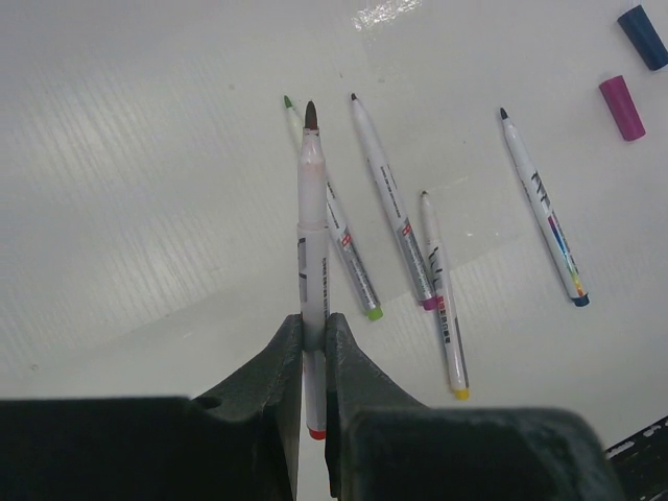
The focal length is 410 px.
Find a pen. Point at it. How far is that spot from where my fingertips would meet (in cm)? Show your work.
Where the fingertips would meet: pixel (316, 322), depth ≈ 14.8 cm
Pen: pixel (527, 172), depth ≈ 24.4 cm
Ahead = object depth - fingertip depth = 24.4 - 14.8 = 9.6 cm
Right of the fingertips ≈ 12.2 cm
Down from the fingertips ≈ -7.4 cm
Distance = sqrt(ahead^2 + right^2 + down^2) = sqrt(9.6^2 + 12.2^2 + (-7.4)^2) = 17.2 cm
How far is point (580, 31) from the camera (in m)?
0.248
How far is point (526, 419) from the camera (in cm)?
3.4
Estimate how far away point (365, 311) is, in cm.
23.8
